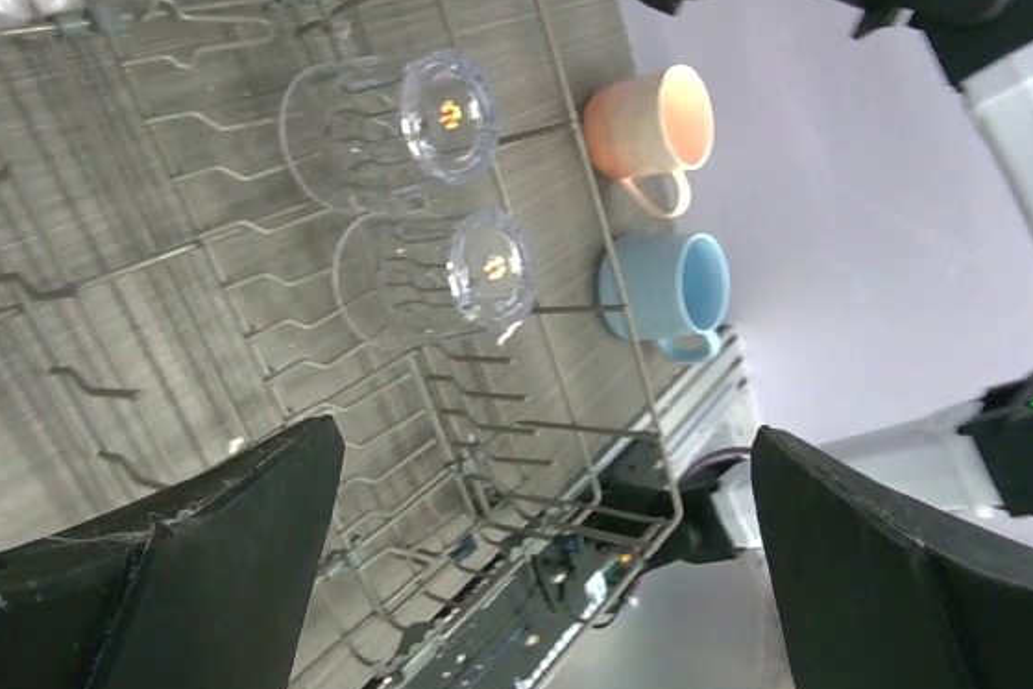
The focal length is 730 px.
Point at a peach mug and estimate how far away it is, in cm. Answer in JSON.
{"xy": [651, 132], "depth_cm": 60.5}
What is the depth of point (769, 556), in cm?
13.6
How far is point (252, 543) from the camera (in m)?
0.11
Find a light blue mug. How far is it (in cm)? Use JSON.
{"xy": [669, 292], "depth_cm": 62.9}
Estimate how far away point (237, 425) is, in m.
0.42
